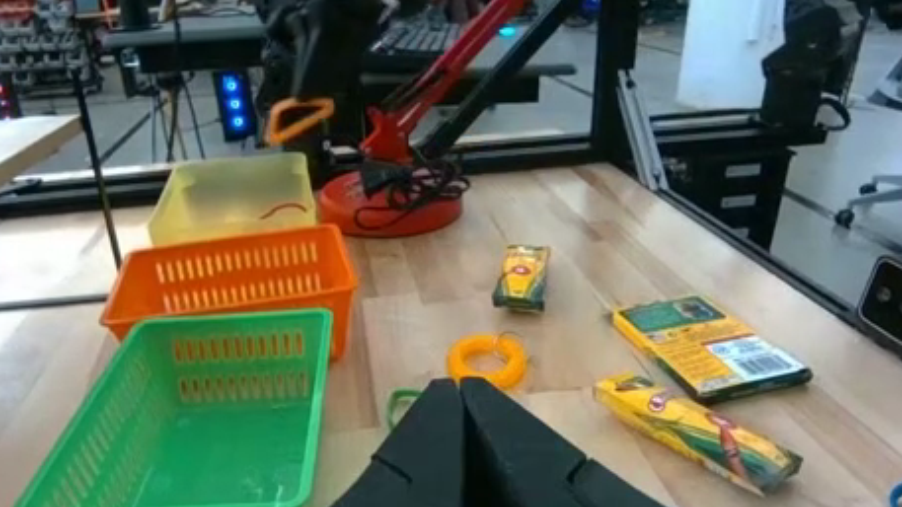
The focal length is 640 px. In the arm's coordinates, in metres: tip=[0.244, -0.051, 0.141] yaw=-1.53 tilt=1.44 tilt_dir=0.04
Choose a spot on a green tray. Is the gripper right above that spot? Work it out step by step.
Green tray: at (192, 431)
Going straight down, the gripper lands: below the picture
Offset right in the picture ≈ -0.139 m
Offset up in the picture ≈ 0.196 m
Picture right, in the arm's axes = (cos(yaw), sin(yaw)) = (cos(-1.53), sin(-1.53)) = (0.041, -0.999)
Picture up, in the arm's axes = (-sin(yaw), cos(yaw)) = (0.999, 0.041)
Move = offset right × picture right + offset up × picture up = -0.139 × (0.041, -0.999) + 0.196 × (0.999, 0.041) = (0.190, 0.147) m
Target = tip + move = (0.244, -0.051) + (0.190, 0.147) = (0.434, 0.096) m
Length of the move = √(0.190² + 0.147²) = 0.240 m
Lined up (within 0.02 m)? 0.240 ≥ 0.02, so no
